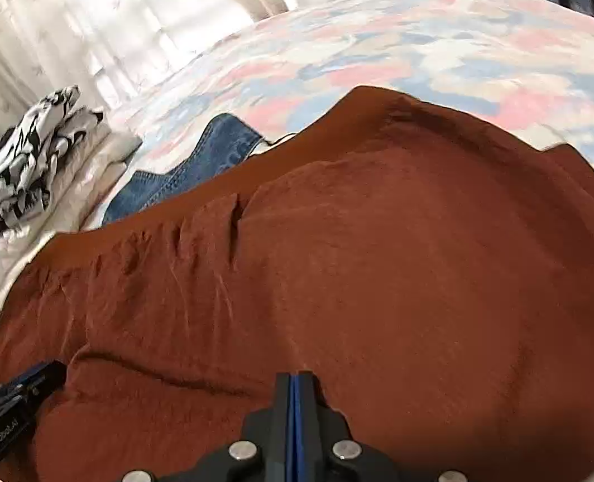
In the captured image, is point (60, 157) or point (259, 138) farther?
point (60, 157)

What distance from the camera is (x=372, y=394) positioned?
0.323ft

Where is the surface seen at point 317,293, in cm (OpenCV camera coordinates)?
(0.8, 2.0, 13.3)

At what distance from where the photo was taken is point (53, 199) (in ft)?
1.191

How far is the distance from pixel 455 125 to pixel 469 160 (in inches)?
0.90

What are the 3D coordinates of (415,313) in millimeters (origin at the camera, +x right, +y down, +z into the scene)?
(41, 24, 113)

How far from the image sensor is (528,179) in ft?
0.437

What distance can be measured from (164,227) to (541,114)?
28.5 centimetres

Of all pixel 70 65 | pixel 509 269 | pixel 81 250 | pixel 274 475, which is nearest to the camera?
pixel 274 475

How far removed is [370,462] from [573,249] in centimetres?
11.7

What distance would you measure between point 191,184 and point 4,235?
11.56 inches

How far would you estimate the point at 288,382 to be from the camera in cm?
10.3

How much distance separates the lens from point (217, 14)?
3.402ft

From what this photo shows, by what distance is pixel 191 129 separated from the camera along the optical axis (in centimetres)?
45.2

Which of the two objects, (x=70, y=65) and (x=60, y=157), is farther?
(x=70, y=65)

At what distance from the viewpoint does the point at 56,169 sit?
369 millimetres

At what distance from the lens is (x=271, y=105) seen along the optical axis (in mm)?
383

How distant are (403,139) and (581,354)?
0.146 metres

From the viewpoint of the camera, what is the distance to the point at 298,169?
20.6 centimetres

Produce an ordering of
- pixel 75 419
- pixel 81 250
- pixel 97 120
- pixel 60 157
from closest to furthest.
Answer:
pixel 75 419
pixel 81 250
pixel 60 157
pixel 97 120

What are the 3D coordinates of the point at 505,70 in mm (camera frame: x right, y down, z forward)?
(197, -174, 257)

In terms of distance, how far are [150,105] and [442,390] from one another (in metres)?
0.825

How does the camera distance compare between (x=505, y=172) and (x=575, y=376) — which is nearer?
(x=575, y=376)
